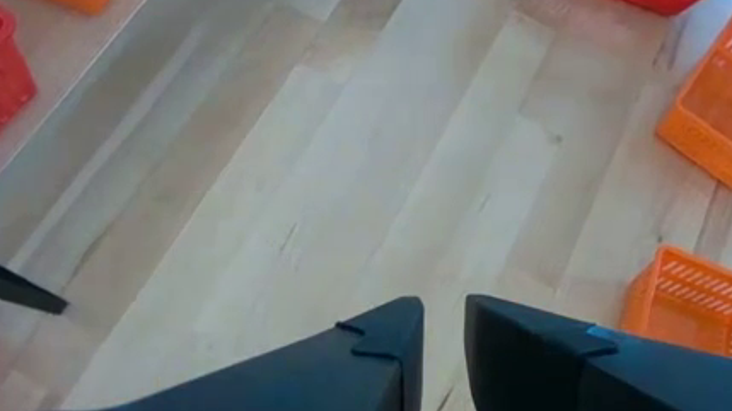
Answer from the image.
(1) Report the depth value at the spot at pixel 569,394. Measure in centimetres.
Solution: Approximately 6.4cm
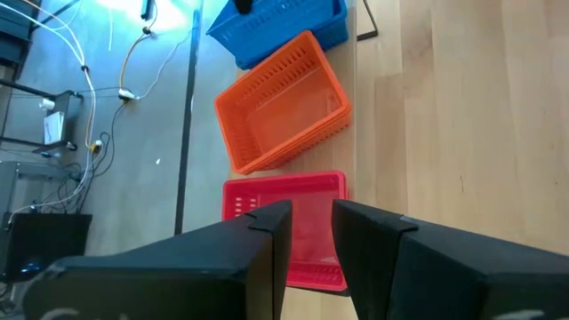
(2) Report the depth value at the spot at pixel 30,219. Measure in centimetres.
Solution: Approximately 231.8cm
